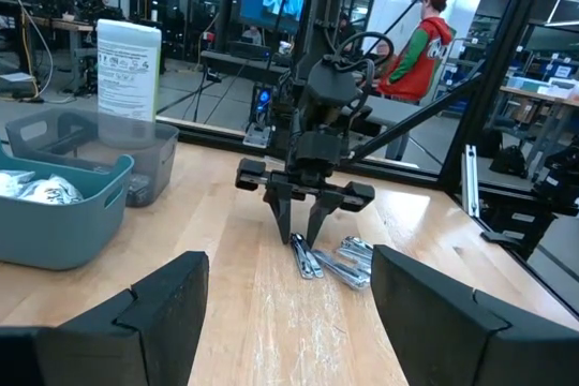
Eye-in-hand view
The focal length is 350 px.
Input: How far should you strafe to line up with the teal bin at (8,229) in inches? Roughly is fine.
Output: 9 inches to the left.
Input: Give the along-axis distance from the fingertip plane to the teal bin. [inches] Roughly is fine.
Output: 7 inches.
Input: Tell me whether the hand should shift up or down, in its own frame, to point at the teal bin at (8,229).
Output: Down.
